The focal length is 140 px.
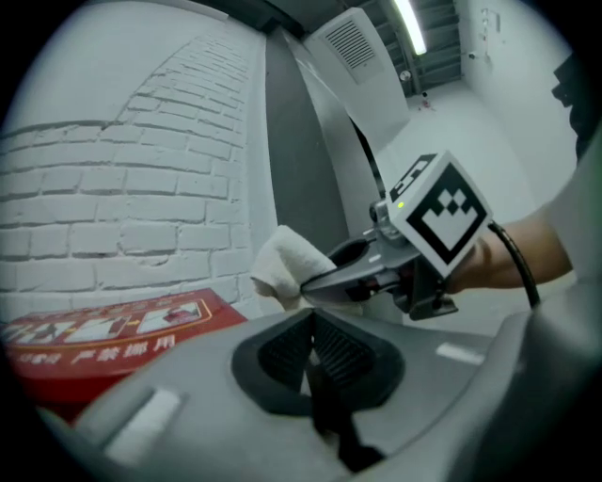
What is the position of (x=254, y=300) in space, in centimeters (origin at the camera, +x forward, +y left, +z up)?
(32.1, 12.5, -15.2)

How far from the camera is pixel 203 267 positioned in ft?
0.84

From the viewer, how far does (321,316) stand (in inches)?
3.77

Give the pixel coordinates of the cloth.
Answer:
(283, 265)

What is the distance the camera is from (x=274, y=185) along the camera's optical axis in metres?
0.38

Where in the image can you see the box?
(104, 334)

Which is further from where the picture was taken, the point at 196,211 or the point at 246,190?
the point at 246,190

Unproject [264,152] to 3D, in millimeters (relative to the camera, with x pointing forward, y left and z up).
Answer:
(398, 128, 277)

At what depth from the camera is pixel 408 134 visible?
2005 millimetres

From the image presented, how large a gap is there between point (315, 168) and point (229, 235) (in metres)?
0.25

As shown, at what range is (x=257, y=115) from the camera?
0.42m

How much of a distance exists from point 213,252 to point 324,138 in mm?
349

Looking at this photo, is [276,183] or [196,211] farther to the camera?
[276,183]

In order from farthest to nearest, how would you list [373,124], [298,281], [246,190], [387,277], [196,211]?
[373,124] > [246,190] > [196,211] > [298,281] > [387,277]

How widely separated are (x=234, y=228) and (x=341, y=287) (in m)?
0.30

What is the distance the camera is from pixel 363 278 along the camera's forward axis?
11.6 centimetres

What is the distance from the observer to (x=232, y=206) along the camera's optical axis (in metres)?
0.33

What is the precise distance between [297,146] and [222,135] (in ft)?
0.78

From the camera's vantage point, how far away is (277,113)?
14.89 inches
